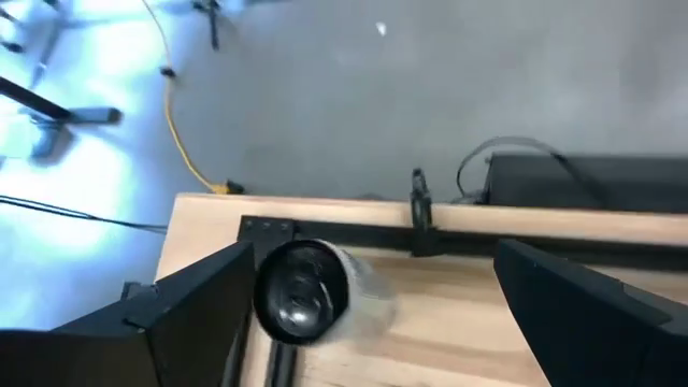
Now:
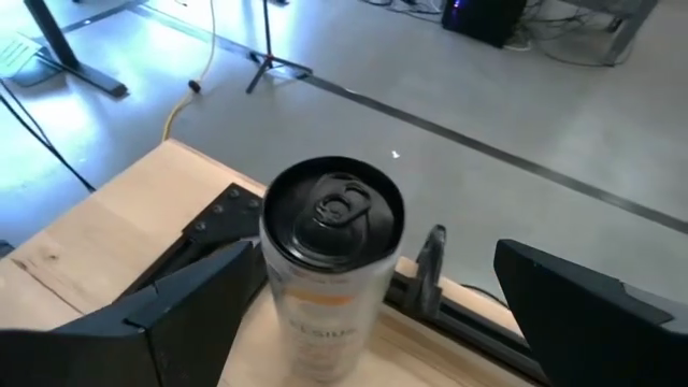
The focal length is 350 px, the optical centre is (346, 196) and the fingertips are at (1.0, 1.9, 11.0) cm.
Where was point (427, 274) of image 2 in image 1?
[421, 221]
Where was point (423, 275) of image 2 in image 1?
[418, 223]
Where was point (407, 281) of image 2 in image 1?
[408, 231]
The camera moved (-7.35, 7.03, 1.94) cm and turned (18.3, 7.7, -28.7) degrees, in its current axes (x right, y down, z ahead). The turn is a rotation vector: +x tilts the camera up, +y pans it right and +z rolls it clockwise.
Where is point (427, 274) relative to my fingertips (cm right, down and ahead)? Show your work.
Same point in image 1: (421, 221)
Lens distortion: small
Corrected for the turn = (421, 221) rotated by (-18.3, -7.7, 28.7) degrees = (327, 359)
Shift in x = 327 - 427 = -100 px
Pixels from centre = 327 - 346 = -19 px
Depth = (focal length * move right - pixels from centre * move ahead) / shift = (350 * (-7.35) - (-19) * 1.94) / (-100) = (-2572.5 - (-36.86)) / (-100) = -2535.64 / (-100) = 25.4 cm
Right of the camera = (x - centre x) * depth / focal length = (427 - 346) * 25.4 / 350 = 5.9 cm
Down from the camera = (y - centre y) * depth / focal length = (274 - 196) * 25.4 / 350 = 5.7 cm
From the fingertips = (right, down, depth) - fingertips = (5.9, 5.7, 25.4) - (1.0, 1.9, 11.0) = (4.9, 3.8, 14.4) cm
Between the fingers? no
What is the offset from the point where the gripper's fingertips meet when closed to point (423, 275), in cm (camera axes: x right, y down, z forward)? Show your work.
Same point in image 1: (418, 223)
Lens distortion: small
Corrected for the turn = (418, 223) rotated by (-18.3, -7.7, 28.7) degrees = (323, 359)
Shift in x = 323 - 423 = -100 px
Pixels from centre = 323 - 346 = -23 px
Depth = (focal length * move right - pixels from centre * move ahead) / shift = (350 * (-7.35) - (-23) * 1.94) / (-100) = (-2572.5 - (-44.62)) / (-100) = -2527.88 / (-100) = 25.3 cm
Right of the camera = (x - centre x) * depth / focal length = (423 - 346) * 25.3 / 350 = 5.6 cm
Down from the camera = (y - centre y) * depth / focal length = (275 - 196) * 25.3 / 350 = 5.7 cm
From the fingertips = (right, down, depth) - fingertips = (5.6, 5.7, 25.3) - (1.0, 1.9, 11.0) = (4.6, 3.8, 14.3) cm
Between the fingers? no
